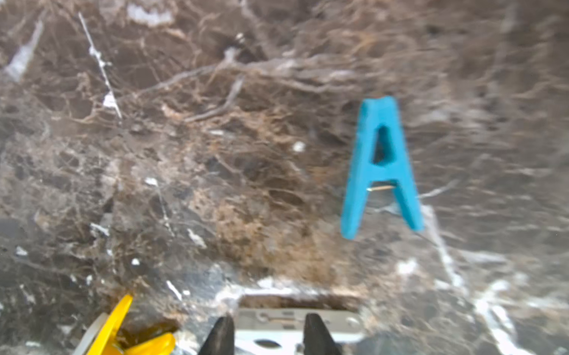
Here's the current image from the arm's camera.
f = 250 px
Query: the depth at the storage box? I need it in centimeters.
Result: Storage box not found
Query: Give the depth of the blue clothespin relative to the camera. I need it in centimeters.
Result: 9.4
